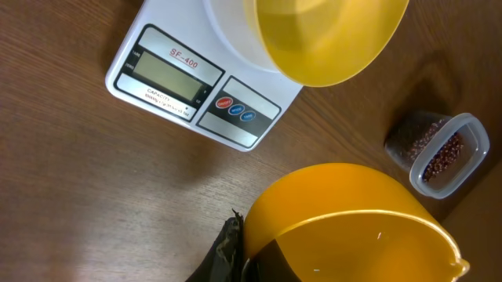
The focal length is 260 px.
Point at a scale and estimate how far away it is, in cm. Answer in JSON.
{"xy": [192, 70], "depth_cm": 20.2}
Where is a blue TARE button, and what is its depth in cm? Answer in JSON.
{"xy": [236, 109], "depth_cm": 23.7}
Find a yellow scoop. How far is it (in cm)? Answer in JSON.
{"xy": [323, 36], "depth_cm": 20.9}
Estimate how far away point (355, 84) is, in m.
0.313
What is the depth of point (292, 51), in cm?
20.2
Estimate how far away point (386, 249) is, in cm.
10.2
